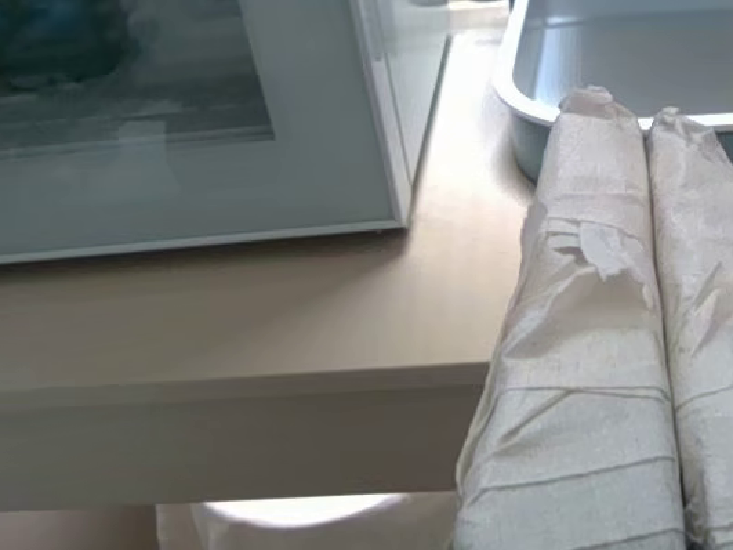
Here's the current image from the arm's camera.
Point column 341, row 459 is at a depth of 20.4in.
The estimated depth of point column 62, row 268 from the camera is 23.9in.
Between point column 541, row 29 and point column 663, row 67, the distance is 4.7in.
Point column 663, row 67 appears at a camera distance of 27.8in.
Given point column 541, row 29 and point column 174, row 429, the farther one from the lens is point column 541, row 29.
